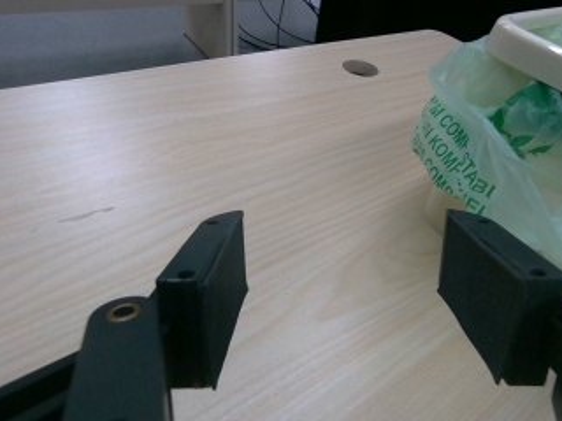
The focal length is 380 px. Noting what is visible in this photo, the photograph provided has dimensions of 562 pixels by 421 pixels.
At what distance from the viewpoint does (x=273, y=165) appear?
1.111 ft

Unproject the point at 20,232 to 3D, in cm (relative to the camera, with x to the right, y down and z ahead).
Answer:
(-17.2, 1.5, 26.6)

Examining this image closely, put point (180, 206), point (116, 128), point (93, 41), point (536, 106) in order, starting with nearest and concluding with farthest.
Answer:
point (536, 106) → point (180, 206) → point (116, 128) → point (93, 41)

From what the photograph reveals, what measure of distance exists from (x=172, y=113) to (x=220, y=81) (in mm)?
84

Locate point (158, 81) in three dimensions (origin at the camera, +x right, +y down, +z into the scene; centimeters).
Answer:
(-13.1, -14.0, 42.6)

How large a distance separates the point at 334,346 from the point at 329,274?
0.170ft

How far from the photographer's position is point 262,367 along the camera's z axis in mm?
213

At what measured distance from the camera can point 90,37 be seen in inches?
79.12

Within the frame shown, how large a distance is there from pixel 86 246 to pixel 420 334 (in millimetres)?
224

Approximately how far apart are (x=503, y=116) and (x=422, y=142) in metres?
0.049

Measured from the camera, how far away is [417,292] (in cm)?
25.6

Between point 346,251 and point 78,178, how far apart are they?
0.214 meters

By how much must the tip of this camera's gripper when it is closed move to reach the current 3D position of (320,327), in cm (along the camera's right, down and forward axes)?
(0.5, 6.4, 12.0)

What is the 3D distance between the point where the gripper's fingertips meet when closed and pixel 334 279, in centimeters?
15.2

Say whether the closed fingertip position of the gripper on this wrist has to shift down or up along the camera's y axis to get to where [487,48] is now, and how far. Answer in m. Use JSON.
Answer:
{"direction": "up", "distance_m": 0.101}

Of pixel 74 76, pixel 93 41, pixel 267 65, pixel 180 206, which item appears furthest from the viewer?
pixel 93 41

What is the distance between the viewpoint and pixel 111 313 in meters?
0.069

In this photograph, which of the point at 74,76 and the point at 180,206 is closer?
the point at 180,206

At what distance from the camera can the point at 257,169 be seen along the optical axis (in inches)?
13.15

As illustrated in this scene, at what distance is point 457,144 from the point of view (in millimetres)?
212

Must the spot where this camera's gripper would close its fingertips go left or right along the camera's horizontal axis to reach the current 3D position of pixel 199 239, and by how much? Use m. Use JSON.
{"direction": "left", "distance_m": 0.038}

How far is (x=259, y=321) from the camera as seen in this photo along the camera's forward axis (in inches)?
9.15

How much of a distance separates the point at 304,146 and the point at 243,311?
0.183 m

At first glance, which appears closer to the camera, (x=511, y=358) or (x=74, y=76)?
(x=511, y=358)

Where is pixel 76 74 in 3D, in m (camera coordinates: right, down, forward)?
(-0.884, -0.593, 1.730)

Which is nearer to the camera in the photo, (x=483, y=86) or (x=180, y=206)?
(x=483, y=86)

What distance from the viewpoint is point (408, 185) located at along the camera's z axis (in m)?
0.337
